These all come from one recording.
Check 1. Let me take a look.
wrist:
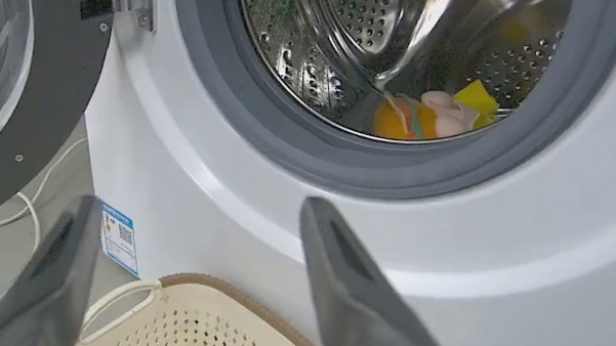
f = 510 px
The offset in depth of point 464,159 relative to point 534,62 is -29.5 cm.
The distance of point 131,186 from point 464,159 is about 38.5 cm.
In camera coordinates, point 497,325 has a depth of 40.8 cm.
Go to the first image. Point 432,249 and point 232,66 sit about 24.4 cm from each other.
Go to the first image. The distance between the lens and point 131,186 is 59.4 cm.
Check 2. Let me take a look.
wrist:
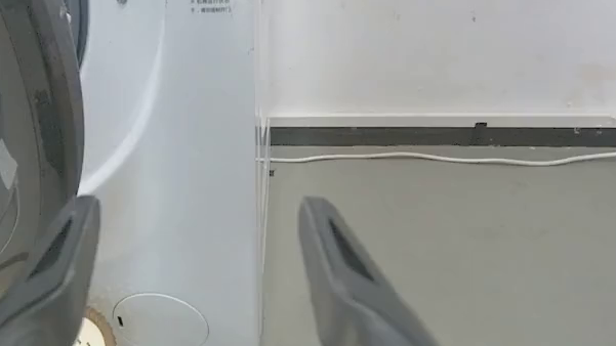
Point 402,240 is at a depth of 83.0 cm.
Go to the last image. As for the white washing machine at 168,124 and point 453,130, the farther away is point 453,130.
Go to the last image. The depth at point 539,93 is 99.3 cm.
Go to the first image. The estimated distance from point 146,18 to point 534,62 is 47.1 cm.
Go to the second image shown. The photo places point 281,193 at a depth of 91.5 cm.
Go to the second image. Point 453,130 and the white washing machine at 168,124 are 72.2 cm apart.
